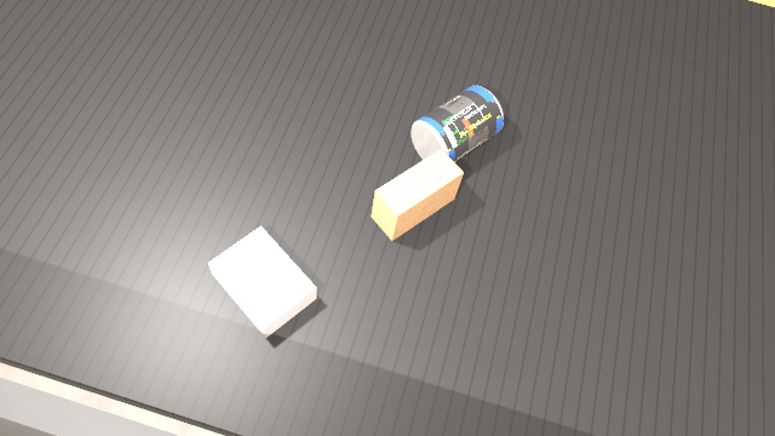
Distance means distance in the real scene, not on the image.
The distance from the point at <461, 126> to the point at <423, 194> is 0.116 metres.
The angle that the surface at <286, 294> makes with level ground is 0 degrees.
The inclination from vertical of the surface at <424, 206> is 1 degree.
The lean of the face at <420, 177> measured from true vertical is 90 degrees.
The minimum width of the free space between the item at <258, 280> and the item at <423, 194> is 0.122 metres.
